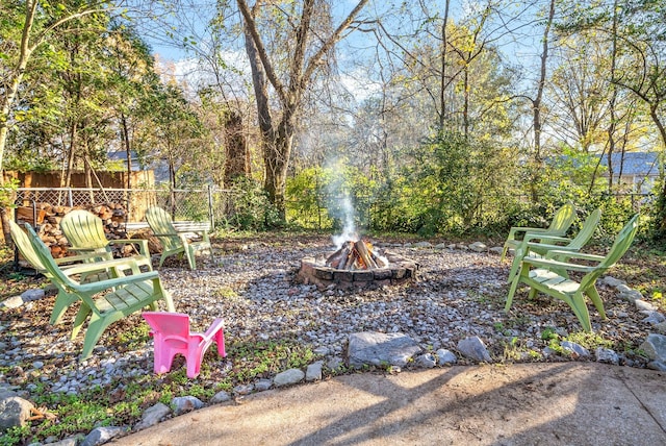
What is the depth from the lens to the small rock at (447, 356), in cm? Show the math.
Edge pixels: (436, 356), (456, 357)
True span across the view ≈ 12.9 cm
Span in pixels = √((456 - 436)² + (357 - 356)²) = 20 px
Focal length ≈ 340 px
Depth = focal length × true span / span in pixels = 340 × 12.9 / 20 = 219.3 cm
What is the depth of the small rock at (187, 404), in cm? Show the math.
Edge pixels: (170, 408), (200, 399)
True span across the view ≈ 15.4 cm
Span in pixels = √((200 - 170)² + (408 - 399)²) = 31 px
Depth = focal length × true span / span in pixels = 340 × 15.4 / 31 = 168.9 cm
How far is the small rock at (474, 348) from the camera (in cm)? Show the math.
Edge pixels: (456, 349), (488, 349)
True span across the view ≈ 20.0 cm
Span in pixels = 488 - 456 = 32 px
Depth = focal length × true span / span in pixels = 340 × 20.0 / 32 = 212.5 cm
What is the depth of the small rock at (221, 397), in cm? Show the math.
Edge pixels: (210, 400), (230, 395)
True span across the view ≈ 11.2 cm
Span in pixels = √((230 - 210)² + (400 - 395)²) = 21 px
Depth = focal length × true span / span in pixels = 340 × 11.2 / 21 = 181.3 cm
